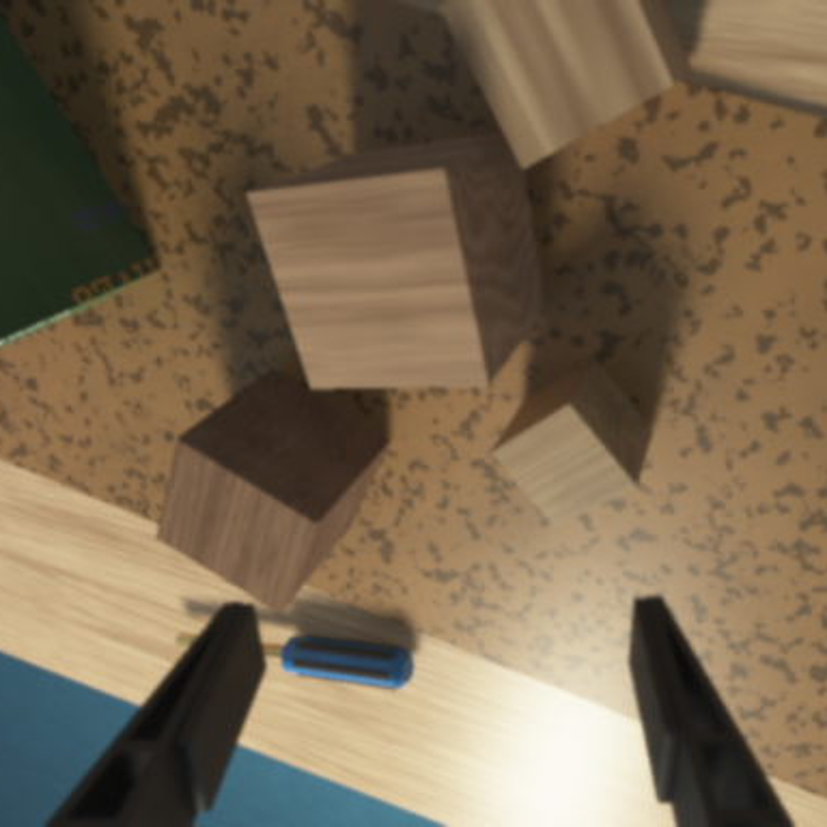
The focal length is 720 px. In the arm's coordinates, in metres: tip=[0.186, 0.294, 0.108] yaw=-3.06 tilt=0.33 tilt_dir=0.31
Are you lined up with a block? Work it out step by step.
Block: at (405, 263)
Going straight down, the gripper lands at: (612, 317)
Error right in the image ≈ -0.043 m
Error up in the image ≈ 0.031 m
Image right, in the arm's axes = (cos(yaw), sin(yaw)) = (cos(-3.06), sin(-3.06)) = (-0.997, -0.082)
Image up, in the arm's axes = (-sin(yaw), cos(yaw)) = (0.082, -0.997)
Move = error right · image right + error up · image up = -0.043 · (-0.997, -0.082) + 0.031 · (0.082, -0.997) = (0.045, -0.027) m
New position = tip + move = (0.186, 0.294) + (0.045, -0.027) = (0.231, 0.267) m
Distance to move = √(0.045² + (-0.027)²) = 0.052 m
Lined up (within 0.02 m)? 0.052 ≥ 0.02, so no
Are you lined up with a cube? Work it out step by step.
Cube: at (576, 444)
Going straight down, the gripper lands at: (612, 317)
Error right in the image ≈ -0.002 m
Error up in the image ≈ -0.028 m
Image right, in the arm's axes = (cos(yaw), sin(yaw)) = (cos(-3.06), sin(-3.06)) = (-0.997, -0.082)
Image up, in the arm's axes = (-sin(yaw), cos(yaw)) = (0.082, -0.997)
Move = error right · image right + error up · image up = -0.002 · (-0.997, -0.082) + (-0.028) · (0.082, -0.997) = (0.000, 0.028) m
New position = tip + move = (0.186, 0.294) + (0.000, 0.028) = (0.186, 0.322) m
Distance to move = √(0.000² + 0.028²) = 0.028 m
Lined up (within 0.02 m)? 0.028 ≥ 0.02, so no
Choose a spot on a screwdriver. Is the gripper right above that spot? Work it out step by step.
Screwdriver: at (339, 660)
Going straight down, the gripper lands at: (612, 317)
Error right in the image ≈ -0.114 m
Error up in the image ≈ -0.181 m
Image right, in the arm's axes = (cos(yaw), sin(yaw)) = (cos(-3.06), sin(-3.06)) = (-0.997, -0.082)
Image up, in the arm's axes = (-sin(yaw), cos(yaw)) = (0.082, -0.997)
Move = error right · image right + error up · image up = -0.114 · (-0.997, -0.082) + (-0.181) · (0.082, -0.997) = (0.099, 0.190) m
New position = tip + move = (0.186, 0.294) + (0.099, 0.190) = (0.285, 0.484) m
Distance to move = √(0.099² + 0.190²) = 0.214 m
Lined up (within 0.02 m)? 0.214 ≥ 0.02, so no
